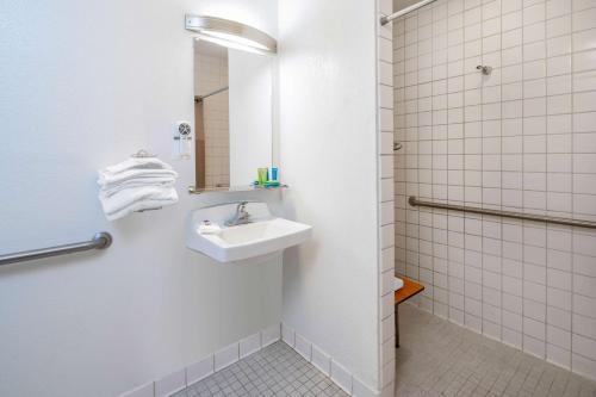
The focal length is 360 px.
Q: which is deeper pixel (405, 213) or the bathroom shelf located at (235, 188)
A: pixel (405, 213)
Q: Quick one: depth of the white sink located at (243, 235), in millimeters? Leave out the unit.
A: 2145
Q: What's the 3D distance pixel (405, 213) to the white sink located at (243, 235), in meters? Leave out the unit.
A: 1.529
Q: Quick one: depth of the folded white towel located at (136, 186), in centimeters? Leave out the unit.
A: 169.3
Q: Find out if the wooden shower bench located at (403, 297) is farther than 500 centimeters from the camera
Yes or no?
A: No.
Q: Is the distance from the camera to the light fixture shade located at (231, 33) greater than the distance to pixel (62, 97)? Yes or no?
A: Yes.
